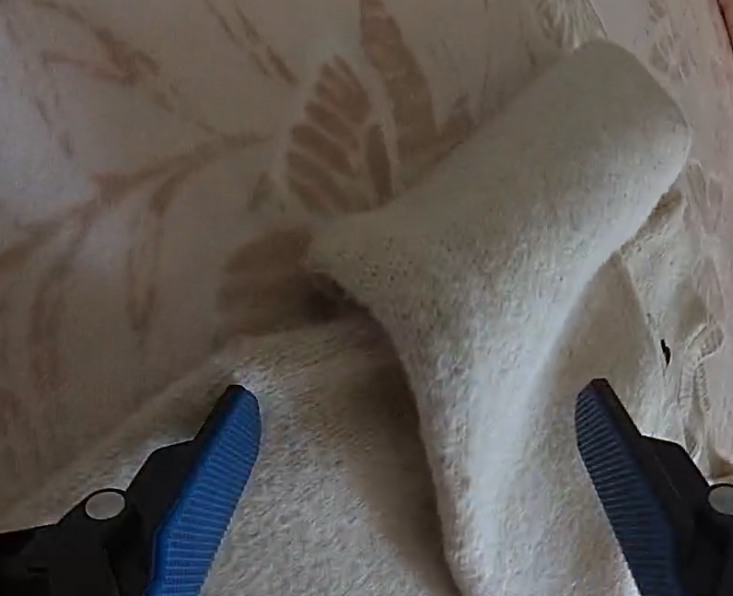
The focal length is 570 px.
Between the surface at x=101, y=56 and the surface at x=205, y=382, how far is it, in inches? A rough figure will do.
3

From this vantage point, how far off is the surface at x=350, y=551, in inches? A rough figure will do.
6

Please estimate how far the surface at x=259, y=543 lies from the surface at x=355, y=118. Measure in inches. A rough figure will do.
5

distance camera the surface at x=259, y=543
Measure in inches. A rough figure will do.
5

